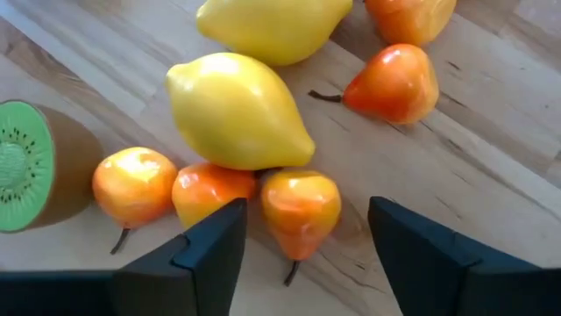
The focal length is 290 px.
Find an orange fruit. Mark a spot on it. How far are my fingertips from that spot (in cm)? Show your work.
Where the fingertips would meet: pixel (314, 207), depth ≈ 10.9 cm
Orange fruit: pixel (300, 209), depth ≈ 10.3 cm
Forward = object depth - fingertip depth = 10.3 - 10.9 = -0.6 cm
Right of the fingertips ≈ -0.6 cm
Down from the fingertips ≈ 0.0 cm
Total distance = √(forward² + right² + down²) = √((-0.6)² + (-0.6)² + 0.0²) = 0.8 cm
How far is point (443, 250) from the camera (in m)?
0.065
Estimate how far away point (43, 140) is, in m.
0.107
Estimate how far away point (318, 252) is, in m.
0.125
